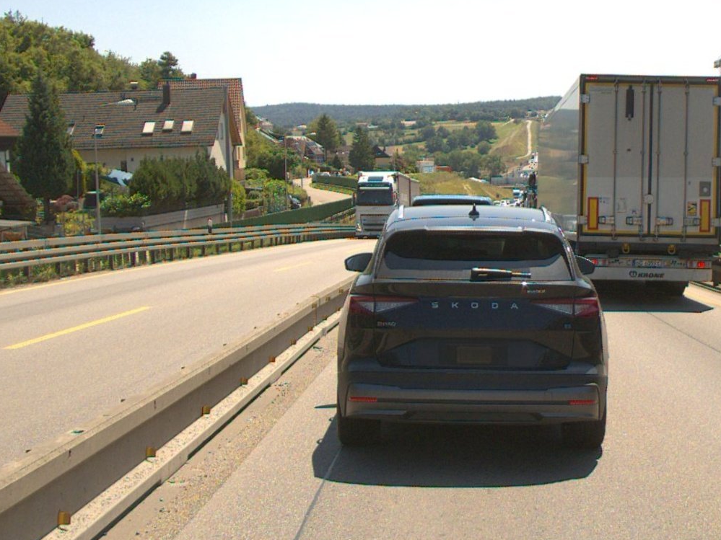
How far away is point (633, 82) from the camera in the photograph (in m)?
20.2

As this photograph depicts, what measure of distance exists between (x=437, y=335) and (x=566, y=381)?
0.82 m

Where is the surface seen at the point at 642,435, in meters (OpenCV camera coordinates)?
(2.05, 1.15, 8.40)

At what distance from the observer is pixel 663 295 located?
2294cm

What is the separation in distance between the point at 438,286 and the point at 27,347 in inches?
346

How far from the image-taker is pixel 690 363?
490 inches

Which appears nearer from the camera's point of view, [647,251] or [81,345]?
[81,345]

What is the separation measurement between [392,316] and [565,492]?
1.41 meters

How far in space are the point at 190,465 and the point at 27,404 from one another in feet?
10.6

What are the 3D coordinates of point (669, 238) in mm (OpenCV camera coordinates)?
(5460, -516, 20225)

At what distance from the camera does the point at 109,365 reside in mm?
12657

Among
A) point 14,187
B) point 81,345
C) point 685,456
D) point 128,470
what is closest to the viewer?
point 128,470

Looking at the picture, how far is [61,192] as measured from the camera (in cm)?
6598

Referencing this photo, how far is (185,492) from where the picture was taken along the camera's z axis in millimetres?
6769

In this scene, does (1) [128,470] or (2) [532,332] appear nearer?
(1) [128,470]

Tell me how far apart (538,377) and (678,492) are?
1016 mm

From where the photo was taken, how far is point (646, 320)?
17420 mm

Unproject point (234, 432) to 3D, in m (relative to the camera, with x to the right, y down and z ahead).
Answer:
(-0.91, 1.13, 8.63)

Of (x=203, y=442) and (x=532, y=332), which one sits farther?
(x=203, y=442)

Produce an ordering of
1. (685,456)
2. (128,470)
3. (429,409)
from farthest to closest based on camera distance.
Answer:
(685,456) > (429,409) > (128,470)

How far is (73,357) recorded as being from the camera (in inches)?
525

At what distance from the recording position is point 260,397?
10.2 meters

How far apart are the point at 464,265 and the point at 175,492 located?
2.08 m
